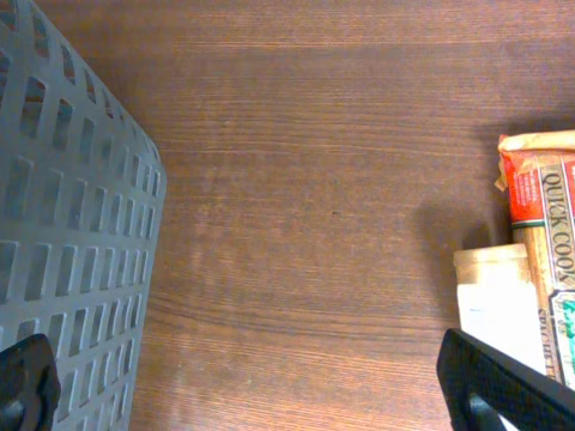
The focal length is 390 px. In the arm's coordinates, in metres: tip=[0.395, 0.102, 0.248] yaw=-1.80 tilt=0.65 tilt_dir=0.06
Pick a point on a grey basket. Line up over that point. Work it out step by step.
Grey basket: at (14, 247)
Where the gripper would land: (309, 300)
Offset right in the picture: about -0.116 m
Offset up in the picture: about 0.031 m
Picture right, in the arm's axes = (cos(yaw), sin(yaw)) = (cos(-1.80), sin(-1.80)) = (-0.227, -0.974)
Picture up, in the arm's axes = (-sin(yaw), cos(yaw)) = (0.974, -0.227)
Move = offset right * picture right + offset up * picture up = -0.116 * (-0.227, -0.974) + 0.031 * (0.974, -0.227) = (0.057, 0.106) m
Target = tip + move = (0.395, 0.102) + (0.057, 0.106) = (0.452, 0.208) m
Distance to move = sqrt(0.057^2 + 0.106^2) = 0.120 m
Lined up before moving (within 0.02 m)? 0.120 >= 0.02, so no
